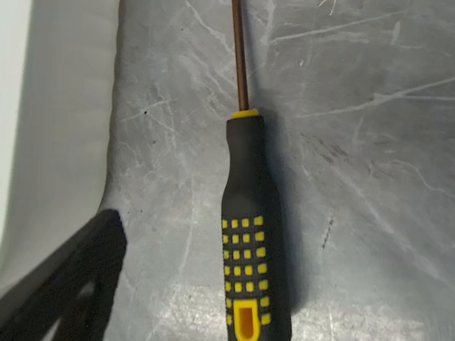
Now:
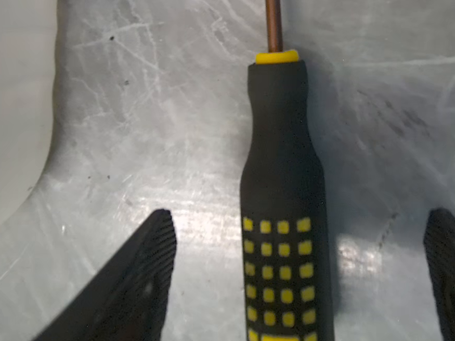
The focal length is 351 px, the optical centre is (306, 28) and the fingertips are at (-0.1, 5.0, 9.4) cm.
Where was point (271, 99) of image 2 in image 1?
[239, 140]
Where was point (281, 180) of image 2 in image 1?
[243, 190]
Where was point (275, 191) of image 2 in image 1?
[239, 198]
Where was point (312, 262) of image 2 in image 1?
[265, 246]
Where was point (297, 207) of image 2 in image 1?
[254, 208]
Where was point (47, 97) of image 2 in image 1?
[104, 155]
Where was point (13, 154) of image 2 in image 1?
[83, 190]
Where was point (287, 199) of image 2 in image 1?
[247, 203]
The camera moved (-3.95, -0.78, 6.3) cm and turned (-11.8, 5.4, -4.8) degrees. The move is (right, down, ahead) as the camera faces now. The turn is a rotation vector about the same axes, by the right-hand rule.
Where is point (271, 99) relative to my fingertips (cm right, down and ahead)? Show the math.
In image 1: (239, 140)
Lens distortion: small
With the camera's turn undone = (239, 140) rotated by (11.8, -5.4, 4.8) degrees = (201, 59)
Disparity in x = 201 − 271 = -70 px
Pixels from centre = 201 − 306 = -105 px
Depth = (focal length × move right − pixels from centre × move ahead) ÷ disparity = (351 × (-3.95) − (-105) × 6.3) ÷ (-70) = (-1386.45 − (-661.5)) ÷ (-70) = -724.95 ÷ (-70) = 10.4 cm
Right of the camera = (x − centre x) × depth ÷ focal length = (271 − 306) × 10.4 ÷ 351 = -1.0 cm
Down from the camera = (y − centre y) × depth ÷ focal length = (99 − 28) × 10.4 ÷ 351 = 2.1 cm
From the fingertips = (right, down, depth) − fingertips = (-1.0, 2.1, 10.4) − (-0.1, 5.0, 9.4) = (-0.9, -2.9, 1.0) cm
Between the fingers? no
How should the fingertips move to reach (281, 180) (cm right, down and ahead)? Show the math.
In image 1: (243, 190)
Lens distortion: small
With the camera's turn undone = (243, 190) rotated by (11.8, -5.4, 4.8) degrees = (204, 105)
Disparity in x = 204 − 281 = -77 px
Pixels from centre = 204 − 306 = -102 px
Depth = (focal length × move right − pixels from centre × move ahead) ÷ disparity = (351 × (-3.95) − (-102) × 6.3) ÷ (-77) = (-1386.45 − (-642.6)) ÷ (-77) = -743.85 ÷ (-77) = 9.7 cm
Right of the camera ≈ -0.7 cm
Down from the camera ≈ 4.0 cm
From the fingertips = (right, down, depth) − fingertips = (-0.7, 4.0, 9.7) − (-0.1, 5.0, 9.4) = (-0.6, -1.0, 0.3) cm
Between the fingers? maybe
